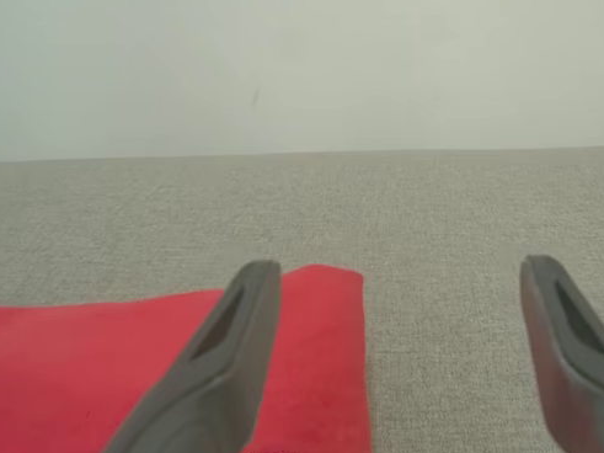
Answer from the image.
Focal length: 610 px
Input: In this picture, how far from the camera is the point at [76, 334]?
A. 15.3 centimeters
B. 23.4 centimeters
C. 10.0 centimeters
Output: B. 23.4 centimeters
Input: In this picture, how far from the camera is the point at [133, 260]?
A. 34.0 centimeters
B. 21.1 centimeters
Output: A. 34.0 centimeters
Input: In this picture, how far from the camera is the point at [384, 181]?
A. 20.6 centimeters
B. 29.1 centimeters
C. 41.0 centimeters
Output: C. 41.0 centimeters
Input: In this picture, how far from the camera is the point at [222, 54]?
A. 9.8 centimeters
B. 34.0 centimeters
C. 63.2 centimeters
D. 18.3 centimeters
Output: C. 63.2 centimeters
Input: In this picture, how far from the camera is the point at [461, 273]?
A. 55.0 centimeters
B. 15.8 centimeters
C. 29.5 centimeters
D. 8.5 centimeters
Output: C. 29.5 centimeters
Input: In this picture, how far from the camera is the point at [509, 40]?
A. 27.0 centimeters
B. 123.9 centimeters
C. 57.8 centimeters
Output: C. 57.8 centimeters
